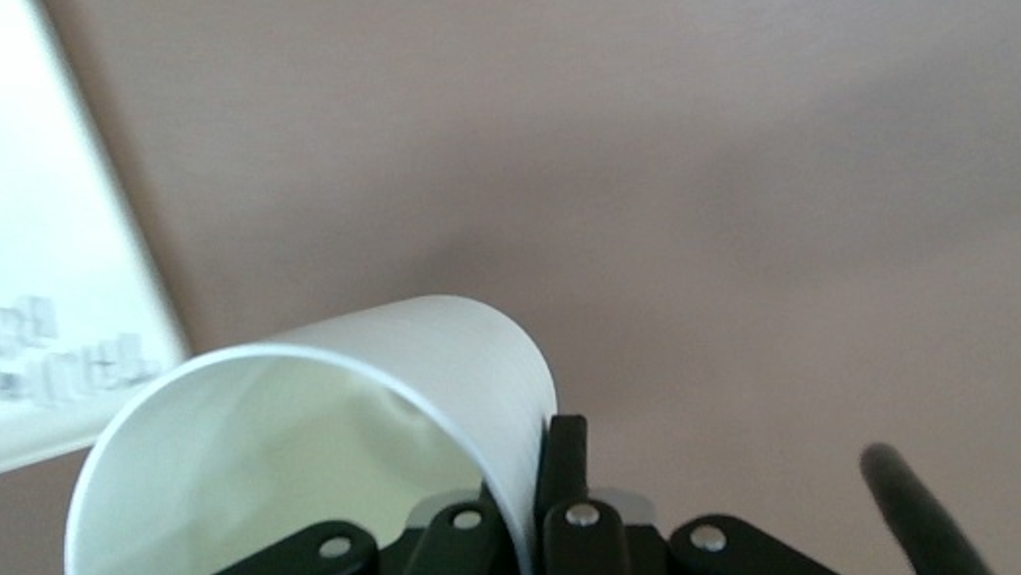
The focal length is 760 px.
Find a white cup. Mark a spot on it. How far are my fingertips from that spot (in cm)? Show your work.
Where the fingertips would meet: at (541, 455), depth ≈ 16.4 cm
White cup: at (359, 416), depth ≈ 19.6 cm
Ahead = object depth − fingertip depth = 19.6 − 16.4 = 3.2 cm
Right of the fingertips ≈ -4.9 cm
Down from the fingertips ≈ 0.2 cm
Distance = √(ahead² + right² + down²) = √(3.2² + (-4.9)² + 0.2²) = 5.9 cm
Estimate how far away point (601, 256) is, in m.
0.32
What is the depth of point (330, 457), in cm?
18.4
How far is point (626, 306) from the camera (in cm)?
32.7
